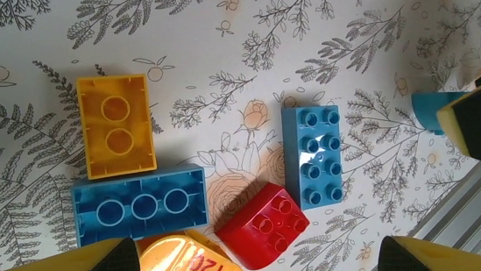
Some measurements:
<question>Scanning the picture left to right like English text, which would you reach first, the orange lego @ (113, 102) or the blue brick @ (310, 128)?</question>
<answer>The orange lego</answer>
<question>If you packed items into a bag while scanning the picture left to right, would the blue brick @ (310, 128) go in after the orange lego @ (113, 102)?</question>
<answer>Yes</answer>
